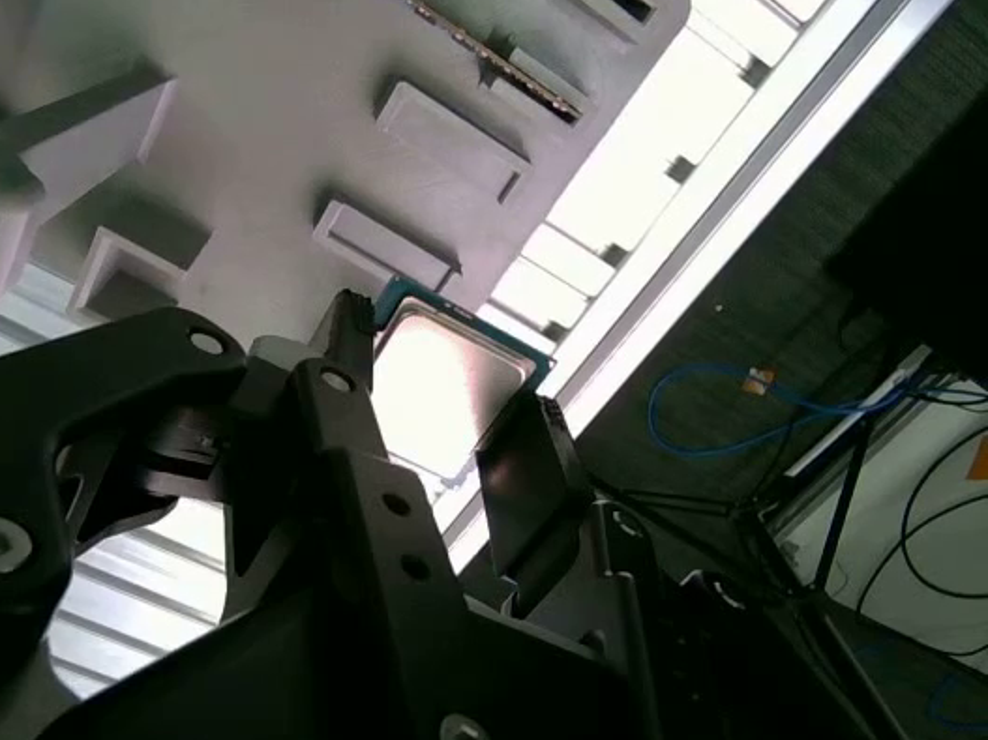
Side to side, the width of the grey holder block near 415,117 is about 1.7 centimetres.
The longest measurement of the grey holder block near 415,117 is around 5.5 centimetres.
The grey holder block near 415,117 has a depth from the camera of 25.8 centimetres.
